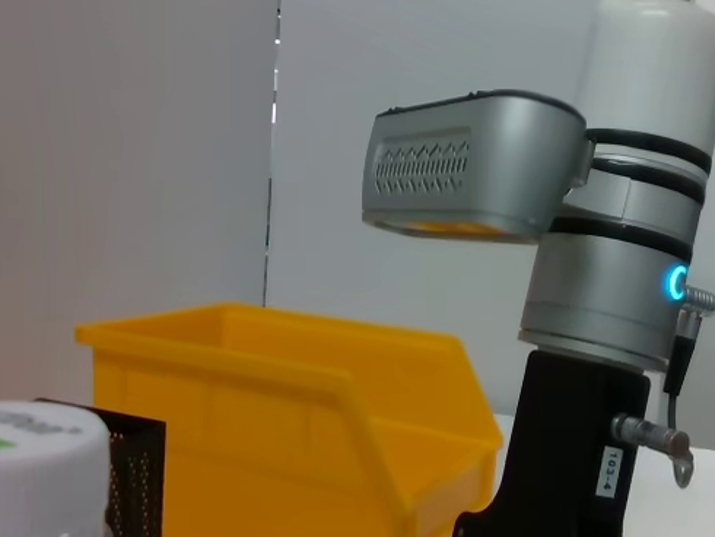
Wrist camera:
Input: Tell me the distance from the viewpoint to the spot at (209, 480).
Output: 49 centimeters
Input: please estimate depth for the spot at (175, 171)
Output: 78 centimeters
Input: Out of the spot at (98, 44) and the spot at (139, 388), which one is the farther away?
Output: the spot at (98, 44)
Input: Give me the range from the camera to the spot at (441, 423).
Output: 56 centimeters
